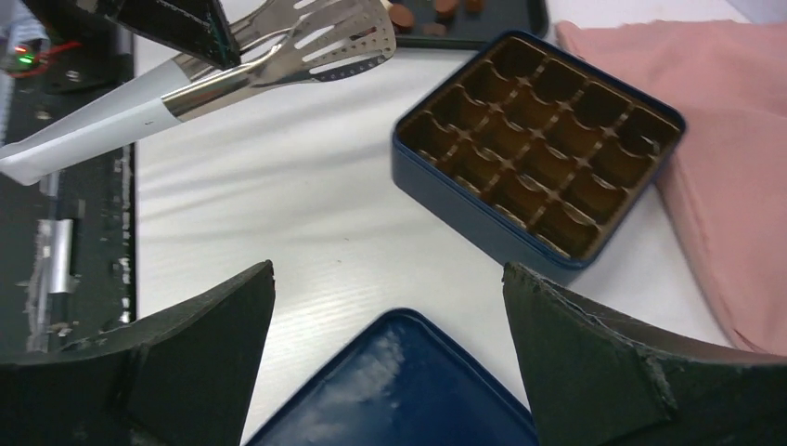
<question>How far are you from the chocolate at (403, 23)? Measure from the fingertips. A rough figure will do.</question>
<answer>0.38m.</answer>
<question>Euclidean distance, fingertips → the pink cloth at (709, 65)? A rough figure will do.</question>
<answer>0.43m.</answer>
